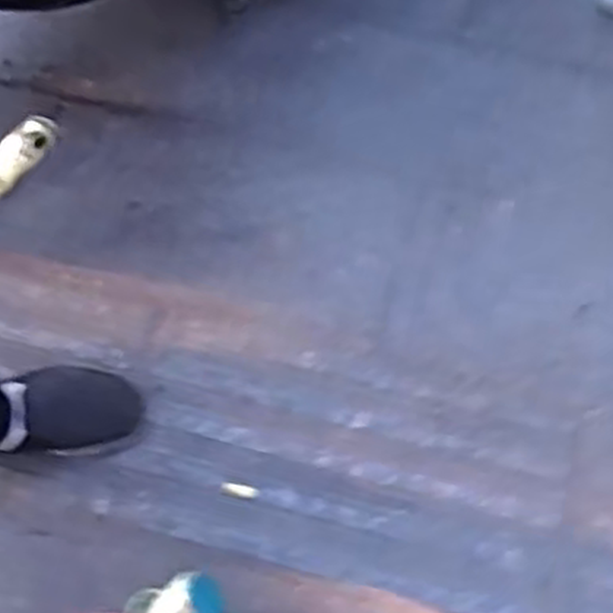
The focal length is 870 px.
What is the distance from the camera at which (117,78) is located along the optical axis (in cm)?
144.1

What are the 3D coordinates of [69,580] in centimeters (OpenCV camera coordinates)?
(-27.6, 31.8, 113.7)

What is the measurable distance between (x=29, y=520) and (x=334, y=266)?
50.7 cm

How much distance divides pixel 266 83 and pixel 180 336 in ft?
1.491

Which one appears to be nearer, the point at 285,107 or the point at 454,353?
the point at 454,353

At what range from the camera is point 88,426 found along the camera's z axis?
118.0 centimetres

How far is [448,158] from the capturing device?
1.344m

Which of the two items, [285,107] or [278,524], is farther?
[285,107]

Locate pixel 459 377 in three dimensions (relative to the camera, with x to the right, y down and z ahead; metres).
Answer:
(0.210, 0.095, 1.200)

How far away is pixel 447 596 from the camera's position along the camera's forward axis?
1.089 meters

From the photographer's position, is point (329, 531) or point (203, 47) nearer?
point (329, 531)

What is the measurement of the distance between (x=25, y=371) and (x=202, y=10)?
0.632 m

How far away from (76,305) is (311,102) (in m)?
0.480

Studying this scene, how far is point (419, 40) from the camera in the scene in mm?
1451

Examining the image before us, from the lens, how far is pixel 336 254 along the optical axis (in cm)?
129.9

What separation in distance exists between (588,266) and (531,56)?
0.400m

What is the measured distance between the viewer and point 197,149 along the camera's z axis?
139.5cm

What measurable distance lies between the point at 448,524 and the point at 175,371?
411 mm

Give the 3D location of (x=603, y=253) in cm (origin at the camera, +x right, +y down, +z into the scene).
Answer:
(44.0, -7.8, 125.2)

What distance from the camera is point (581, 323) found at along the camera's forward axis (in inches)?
47.59

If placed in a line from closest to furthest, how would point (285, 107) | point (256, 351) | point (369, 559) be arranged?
point (369, 559), point (256, 351), point (285, 107)

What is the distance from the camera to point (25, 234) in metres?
1.331

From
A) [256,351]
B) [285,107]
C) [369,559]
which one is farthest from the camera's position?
[285,107]
